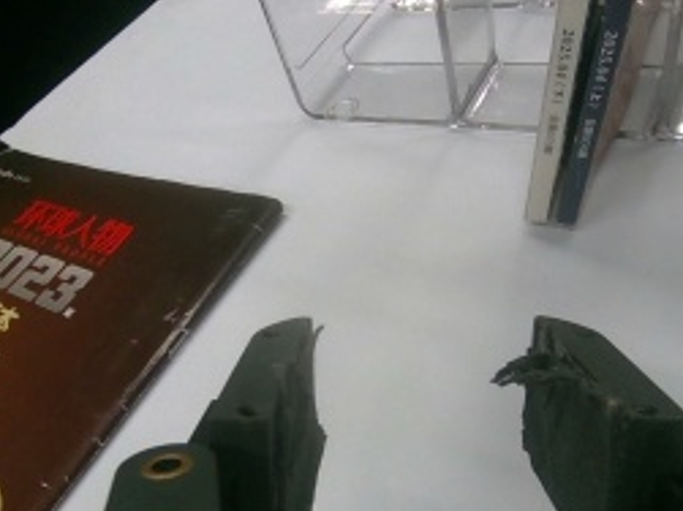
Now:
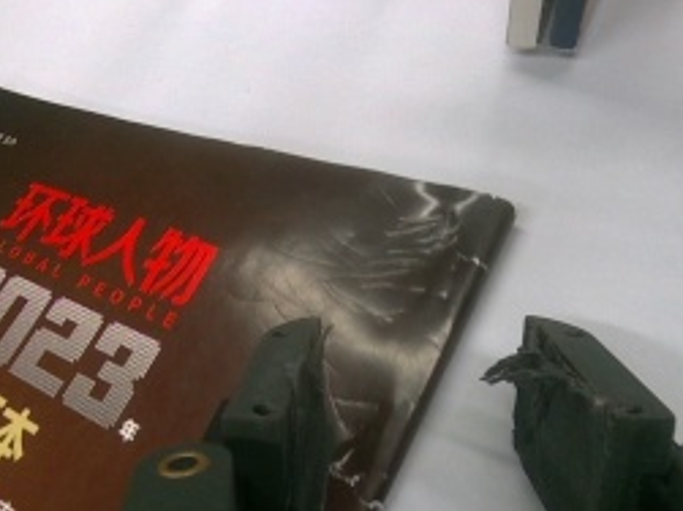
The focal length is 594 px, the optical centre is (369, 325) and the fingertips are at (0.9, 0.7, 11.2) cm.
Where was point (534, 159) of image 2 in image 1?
[546, 301]
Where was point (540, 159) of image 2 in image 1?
[550, 301]
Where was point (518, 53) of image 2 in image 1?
[533, 224]
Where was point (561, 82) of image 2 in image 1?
[565, 247]
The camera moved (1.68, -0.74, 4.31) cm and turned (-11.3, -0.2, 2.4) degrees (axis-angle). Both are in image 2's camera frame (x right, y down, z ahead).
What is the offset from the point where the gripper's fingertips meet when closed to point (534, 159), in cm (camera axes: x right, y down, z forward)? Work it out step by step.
In image 1: (546, 301)
Lens distortion: small
Without the rotation = (546, 301) rotated by (11.3, 0.2, -2.4) degrees = (550, 173)
Disparity in x = 550 - 534 = 16 px
Pixels from centre = 550 - 369 = 181 px
Depth = (focal length × move right - pixels from centre × move ahead) / disparity = (594 × 1.68 - 181 × 4.31) / 16 = (997.92 - 780.11) / 16 = 217.81 / 16 = 13.6 cm
Right of the camera = (x - centre x) × depth / focal length = (534 - 369) × 13.6 / 594 = 3.8 cm
Down from the camera = (y - centre y) × depth / focal length = (159 - 325) × 13.6 / 594 = -3.8 cm
Offset = (right, down, depth) - fingertips = (3.8, -3.8, 13.6) - (0.9, 0.7, 11.2) = (2.9, -4.5, 2.4) cm
Would the fingertips close on that exact spot? no
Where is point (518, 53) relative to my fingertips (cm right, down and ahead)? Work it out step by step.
In image 1: (533, 224)
Lens distortion: small
Without the rotation = (533, 224) rotated by (11.3, 0.2, -2.4) degrees = (537, 90)
Disparity in y = 90 - 53 = 37 px
Pixels from centre = 90 - 325 = -235 px
Depth = (focal length × move down - pixels from centre × move ahead) / disparity = (594 × (-0.74) - (-235) × 4.31) / 37 = (-439.56 - (-1012.85)) / 37 = 573.29 / 37 = 15.5 cm
Right of the camera = (x - centre x) × depth / focal length = (518 - 369) × 15.5 / 594 = 3.9 cm
Down from the camera = (y - centre y) × depth / focal length = (53 - 325) × 15.5 / 594 = -7.1 cm
Offset = (right, down, depth) - fingertips = (3.9, -7.1, 15.5) - (0.9, 0.7, 11.2) = (3.0, -7.8, 4.3) cm
Would the fingertips close on that exact spot? no
